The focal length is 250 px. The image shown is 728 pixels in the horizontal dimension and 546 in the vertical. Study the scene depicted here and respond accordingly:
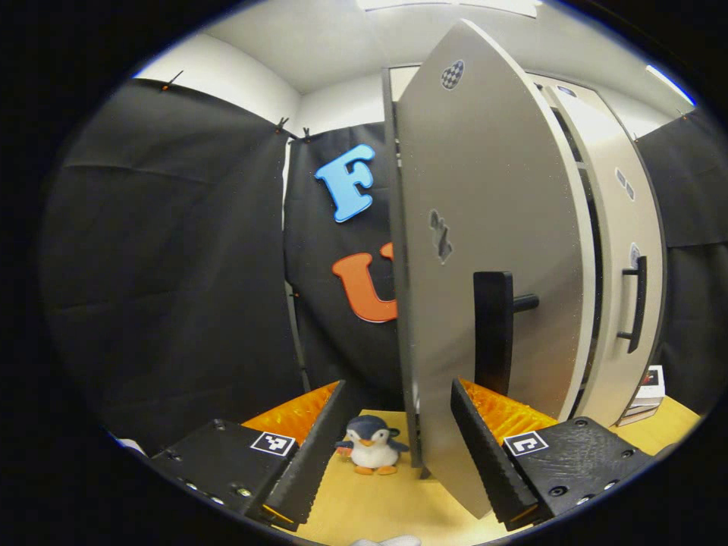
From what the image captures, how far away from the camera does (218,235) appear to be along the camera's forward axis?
64.9 centimetres

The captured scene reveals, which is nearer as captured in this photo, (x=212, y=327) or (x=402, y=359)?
(x=402, y=359)

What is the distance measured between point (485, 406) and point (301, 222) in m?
0.93

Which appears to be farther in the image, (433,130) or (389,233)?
(389,233)

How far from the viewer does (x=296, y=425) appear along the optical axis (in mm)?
83

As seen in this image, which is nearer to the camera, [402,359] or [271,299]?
[402,359]

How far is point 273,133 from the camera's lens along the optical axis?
0.80 m

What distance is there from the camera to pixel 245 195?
0.73m

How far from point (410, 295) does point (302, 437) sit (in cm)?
26.3

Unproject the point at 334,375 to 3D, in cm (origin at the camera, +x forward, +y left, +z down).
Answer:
(91.7, 13.7, 47.7)

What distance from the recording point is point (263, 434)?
6.9 centimetres

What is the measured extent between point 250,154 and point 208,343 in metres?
0.73

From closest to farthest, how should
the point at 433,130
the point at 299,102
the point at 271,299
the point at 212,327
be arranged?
1. the point at 433,130
2. the point at 212,327
3. the point at 271,299
4. the point at 299,102

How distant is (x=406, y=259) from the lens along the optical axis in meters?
0.32

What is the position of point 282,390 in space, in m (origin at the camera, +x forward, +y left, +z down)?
(0.793, 0.330, 0.498)

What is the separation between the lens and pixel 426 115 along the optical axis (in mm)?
224

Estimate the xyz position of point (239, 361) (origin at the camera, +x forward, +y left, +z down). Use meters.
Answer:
(0.668, 0.417, 0.316)

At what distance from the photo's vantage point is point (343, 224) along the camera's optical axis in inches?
35.44

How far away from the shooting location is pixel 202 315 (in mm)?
584

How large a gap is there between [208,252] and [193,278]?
0.330 ft

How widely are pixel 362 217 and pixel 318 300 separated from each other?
0.39 metres

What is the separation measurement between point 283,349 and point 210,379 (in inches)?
13.11

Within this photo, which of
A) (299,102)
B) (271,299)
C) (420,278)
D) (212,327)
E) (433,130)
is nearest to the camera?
(433,130)
